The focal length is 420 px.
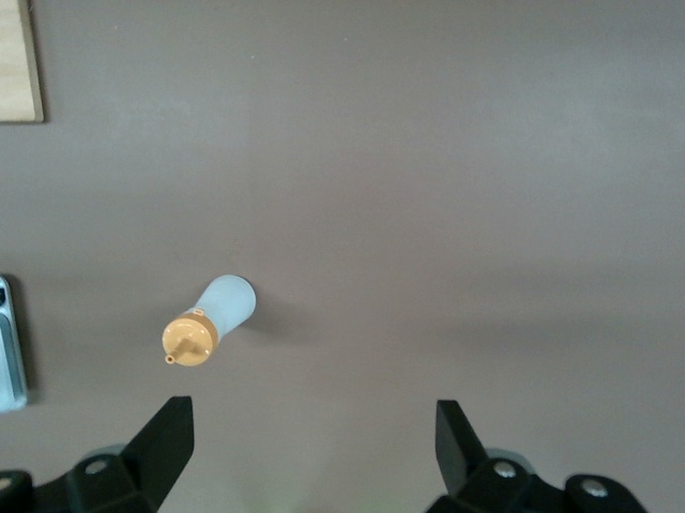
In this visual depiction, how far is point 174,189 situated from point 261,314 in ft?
0.680

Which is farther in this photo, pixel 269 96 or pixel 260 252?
pixel 260 252

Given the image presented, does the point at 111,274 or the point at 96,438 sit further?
the point at 96,438

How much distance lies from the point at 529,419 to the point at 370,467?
9.80 inches

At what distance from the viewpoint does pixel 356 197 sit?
551 millimetres

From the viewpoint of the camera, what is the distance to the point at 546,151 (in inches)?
21.06

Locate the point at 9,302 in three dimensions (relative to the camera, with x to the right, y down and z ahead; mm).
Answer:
(-468, 62, 571)

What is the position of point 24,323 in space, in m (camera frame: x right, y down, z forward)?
(-0.468, 0.095, 0.597)

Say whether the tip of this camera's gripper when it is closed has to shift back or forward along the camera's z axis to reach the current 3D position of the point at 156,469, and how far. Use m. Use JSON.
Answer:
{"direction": "back", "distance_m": 0.042}

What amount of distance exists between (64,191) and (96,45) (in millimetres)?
196

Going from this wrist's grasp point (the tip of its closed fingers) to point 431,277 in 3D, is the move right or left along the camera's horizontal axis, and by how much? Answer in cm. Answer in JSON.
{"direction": "right", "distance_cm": 13.0}

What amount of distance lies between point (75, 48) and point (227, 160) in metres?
0.235

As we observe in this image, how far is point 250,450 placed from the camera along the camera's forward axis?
63.2 centimetres

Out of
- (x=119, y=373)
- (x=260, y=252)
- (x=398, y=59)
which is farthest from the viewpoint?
(x=119, y=373)

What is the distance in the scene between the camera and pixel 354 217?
55.7 centimetres

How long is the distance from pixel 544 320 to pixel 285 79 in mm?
479

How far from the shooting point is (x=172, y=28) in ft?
1.688

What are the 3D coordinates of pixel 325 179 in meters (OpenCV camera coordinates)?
(-0.026, -0.105, 0.548)

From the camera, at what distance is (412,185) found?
21.54 inches

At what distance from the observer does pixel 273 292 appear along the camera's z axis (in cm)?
58.0

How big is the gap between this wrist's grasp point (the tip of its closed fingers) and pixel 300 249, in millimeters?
413

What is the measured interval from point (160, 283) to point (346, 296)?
0.862 ft

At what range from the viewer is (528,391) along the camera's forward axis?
0.602 m

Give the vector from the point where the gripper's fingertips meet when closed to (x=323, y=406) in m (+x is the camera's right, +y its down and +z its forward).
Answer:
(-0.021, 0.161, 0.450)

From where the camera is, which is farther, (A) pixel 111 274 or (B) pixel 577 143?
(A) pixel 111 274

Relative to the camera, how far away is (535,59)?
0.514 metres

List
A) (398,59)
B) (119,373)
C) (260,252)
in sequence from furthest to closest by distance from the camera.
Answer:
(119,373) → (260,252) → (398,59)
